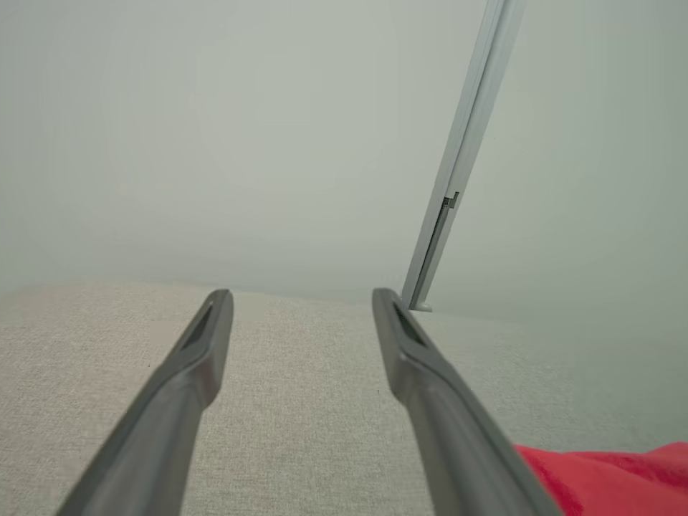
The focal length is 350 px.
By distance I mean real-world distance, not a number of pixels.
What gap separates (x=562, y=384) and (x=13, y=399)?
51.0 cm

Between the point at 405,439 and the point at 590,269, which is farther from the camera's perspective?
the point at 590,269

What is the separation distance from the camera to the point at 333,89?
0.618 metres

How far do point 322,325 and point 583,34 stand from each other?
2.326 ft

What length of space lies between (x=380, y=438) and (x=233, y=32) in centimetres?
61.6

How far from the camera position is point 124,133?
22.99 inches

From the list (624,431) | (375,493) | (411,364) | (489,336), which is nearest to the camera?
(411,364)

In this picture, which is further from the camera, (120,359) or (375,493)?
(120,359)

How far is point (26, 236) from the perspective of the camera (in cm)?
62.3

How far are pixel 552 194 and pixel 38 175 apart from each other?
1013 millimetres

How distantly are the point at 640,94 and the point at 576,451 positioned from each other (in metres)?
0.735

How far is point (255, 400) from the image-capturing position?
0.936 feet

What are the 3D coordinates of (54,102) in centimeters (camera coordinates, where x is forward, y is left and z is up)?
(54.2, 49.3, 26.5)

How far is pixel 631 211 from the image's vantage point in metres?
0.816

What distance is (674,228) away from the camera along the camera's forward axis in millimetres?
848

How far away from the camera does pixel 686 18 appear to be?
0.663 meters

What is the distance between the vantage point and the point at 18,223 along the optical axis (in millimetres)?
610

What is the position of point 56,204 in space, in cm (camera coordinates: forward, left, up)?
(61.0, 54.0, 10.0)

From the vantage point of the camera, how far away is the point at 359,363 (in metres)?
0.359

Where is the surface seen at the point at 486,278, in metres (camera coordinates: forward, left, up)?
(0.844, -0.323, -0.047)

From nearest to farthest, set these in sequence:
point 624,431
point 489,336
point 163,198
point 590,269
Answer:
point 624,431
point 489,336
point 163,198
point 590,269

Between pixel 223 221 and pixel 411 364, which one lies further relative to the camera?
pixel 223 221

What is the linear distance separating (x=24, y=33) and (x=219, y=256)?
0.492m
